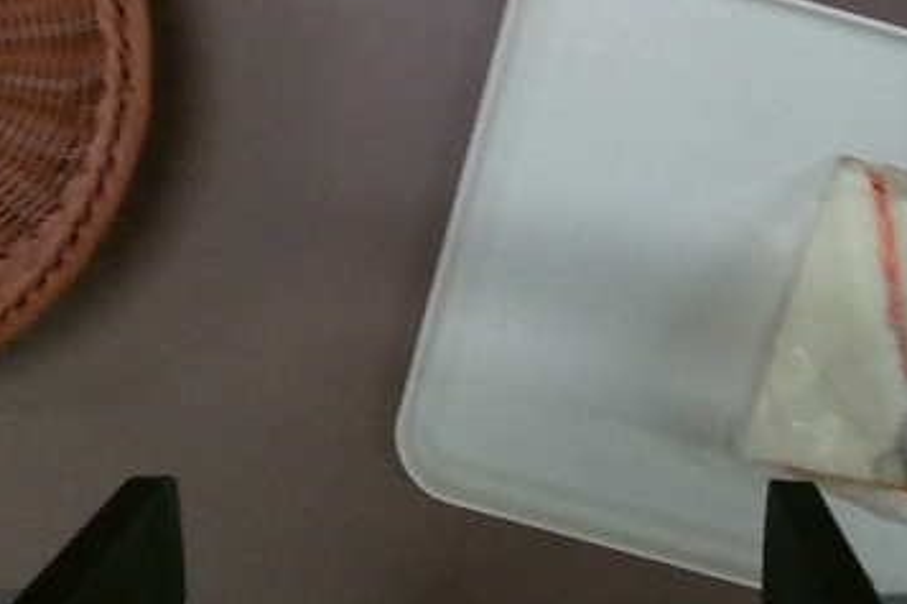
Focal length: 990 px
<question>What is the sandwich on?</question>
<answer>The sandwich is on a white tray.</answer>
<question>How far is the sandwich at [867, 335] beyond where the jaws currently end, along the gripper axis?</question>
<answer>It's 25.4 cm.</answer>
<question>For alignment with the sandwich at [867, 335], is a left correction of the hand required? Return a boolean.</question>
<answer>false</answer>
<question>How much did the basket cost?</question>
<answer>I can't tell the basket's price from a photo.</answer>
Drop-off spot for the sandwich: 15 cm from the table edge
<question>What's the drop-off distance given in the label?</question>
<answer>15 cm</answer>
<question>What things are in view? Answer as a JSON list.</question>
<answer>["wicker basket", "tray", "wrapped sandwich", "table", "gripper fingers"]</answer>
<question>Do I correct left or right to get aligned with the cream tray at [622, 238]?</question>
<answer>Right, no doubt.</answer>
